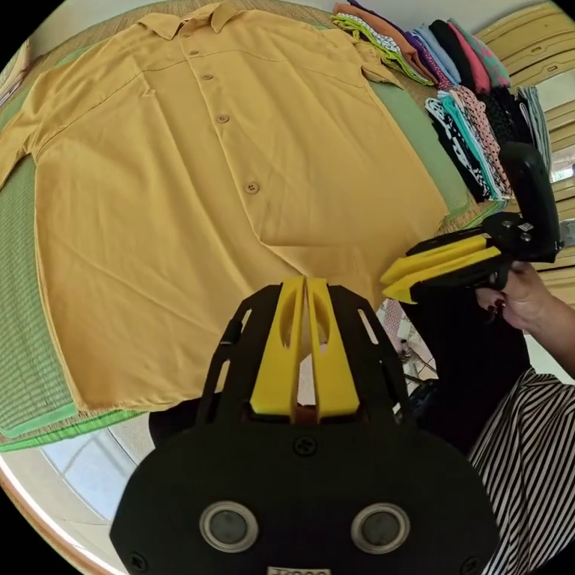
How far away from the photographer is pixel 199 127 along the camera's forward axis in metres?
0.190

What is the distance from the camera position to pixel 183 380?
0.161 metres

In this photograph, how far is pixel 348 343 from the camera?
0.264 ft

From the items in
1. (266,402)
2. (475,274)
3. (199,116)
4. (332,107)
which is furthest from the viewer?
(332,107)

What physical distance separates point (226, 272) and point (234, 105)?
0.215 m

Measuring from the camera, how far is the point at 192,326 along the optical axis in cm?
17.0

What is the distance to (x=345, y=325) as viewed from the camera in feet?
0.289

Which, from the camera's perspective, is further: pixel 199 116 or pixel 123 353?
pixel 199 116

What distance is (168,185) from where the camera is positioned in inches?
6.91

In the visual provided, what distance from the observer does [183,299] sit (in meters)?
0.171

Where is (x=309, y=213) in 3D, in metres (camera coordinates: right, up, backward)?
(0.022, 0.078, -0.212)

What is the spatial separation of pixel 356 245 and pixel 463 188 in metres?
0.423

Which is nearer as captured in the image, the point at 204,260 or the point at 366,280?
the point at 204,260

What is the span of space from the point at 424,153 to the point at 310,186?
332mm

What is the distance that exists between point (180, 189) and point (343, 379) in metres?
0.209

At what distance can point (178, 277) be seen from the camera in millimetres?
171

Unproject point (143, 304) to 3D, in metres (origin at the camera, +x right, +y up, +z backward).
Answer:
(-0.126, -0.014, -0.160)

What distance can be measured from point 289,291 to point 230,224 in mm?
113

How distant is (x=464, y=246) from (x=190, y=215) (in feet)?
0.803

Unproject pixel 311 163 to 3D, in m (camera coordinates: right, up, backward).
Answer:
(0.025, 0.145, -0.221)

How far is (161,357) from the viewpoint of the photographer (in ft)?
0.520

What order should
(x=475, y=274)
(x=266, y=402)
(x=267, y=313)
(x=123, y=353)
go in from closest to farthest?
(x=266, y=402) → (x=267, y=313) → (x=475, y=274) → (x=123, y=353)

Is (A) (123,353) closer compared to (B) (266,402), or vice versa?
(B) (266,402)
